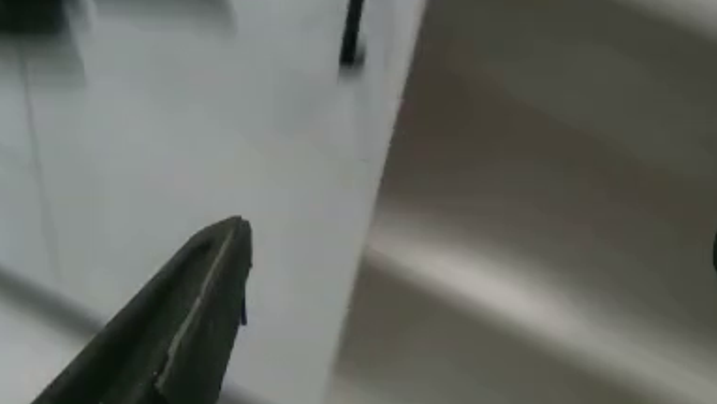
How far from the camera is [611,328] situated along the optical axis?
1.839 feet

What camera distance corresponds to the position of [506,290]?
576 mm

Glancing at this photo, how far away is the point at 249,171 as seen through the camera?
24.47 inches

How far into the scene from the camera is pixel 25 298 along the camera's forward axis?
37.85 inches

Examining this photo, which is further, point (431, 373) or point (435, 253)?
point (431, 373)

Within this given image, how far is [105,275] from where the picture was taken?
33.22 inches

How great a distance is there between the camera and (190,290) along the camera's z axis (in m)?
0.104

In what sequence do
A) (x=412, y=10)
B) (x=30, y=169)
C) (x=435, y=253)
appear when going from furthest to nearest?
(x=30, y=169), (x=435, y=253), (x=412, y=10)

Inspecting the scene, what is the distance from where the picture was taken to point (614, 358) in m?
0.531

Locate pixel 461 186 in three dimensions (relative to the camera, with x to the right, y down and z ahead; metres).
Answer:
(0.116, -0.018, 0.684)

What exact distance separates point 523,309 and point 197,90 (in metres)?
0.367

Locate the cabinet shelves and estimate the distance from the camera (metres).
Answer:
(538, 294), 0.580 metres

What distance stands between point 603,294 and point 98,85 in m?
0.553

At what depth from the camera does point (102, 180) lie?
74.2 cm

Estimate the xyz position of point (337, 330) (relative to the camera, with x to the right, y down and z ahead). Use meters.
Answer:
(-0.022, 0.142, 0.679)

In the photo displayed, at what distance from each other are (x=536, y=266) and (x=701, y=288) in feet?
0.651

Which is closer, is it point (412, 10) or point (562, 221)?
point (412, 10)

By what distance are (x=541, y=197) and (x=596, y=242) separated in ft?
0.269
